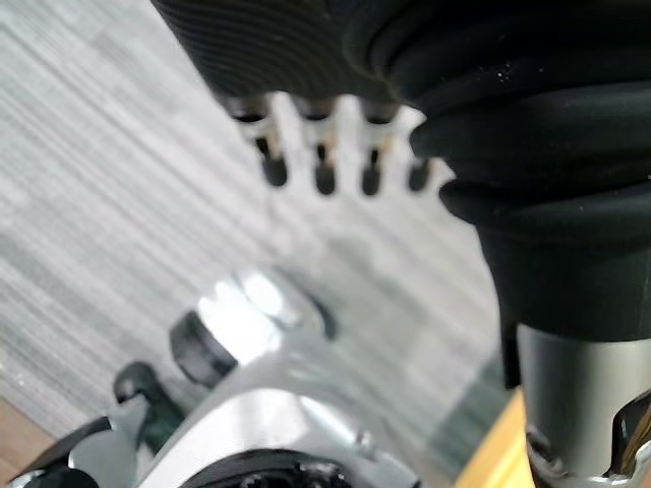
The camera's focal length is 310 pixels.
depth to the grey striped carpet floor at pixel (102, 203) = 52.4 centimeters
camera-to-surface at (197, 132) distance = 55.3 centimeters
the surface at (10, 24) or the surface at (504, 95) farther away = the surface at (10, 24)
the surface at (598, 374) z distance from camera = 6.6 centimeters
